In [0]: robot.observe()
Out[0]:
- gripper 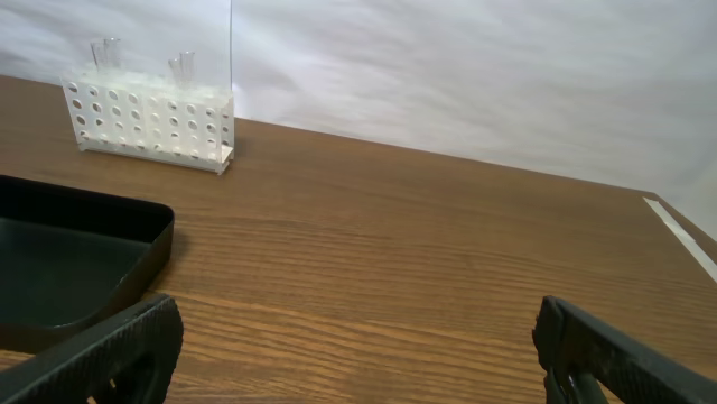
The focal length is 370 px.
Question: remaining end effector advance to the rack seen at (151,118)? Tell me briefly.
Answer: 13.7 inches.

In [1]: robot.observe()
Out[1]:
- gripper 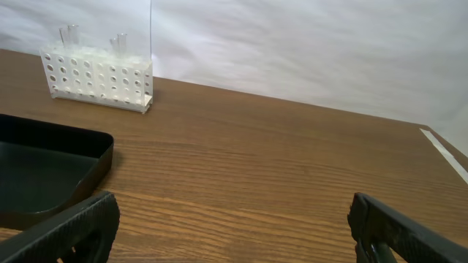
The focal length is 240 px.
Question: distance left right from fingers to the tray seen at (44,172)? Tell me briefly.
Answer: My estimate is 9.5 inches to the left.

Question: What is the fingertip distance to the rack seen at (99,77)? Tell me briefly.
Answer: About 16.8 inches from the rack seen at (99,77).

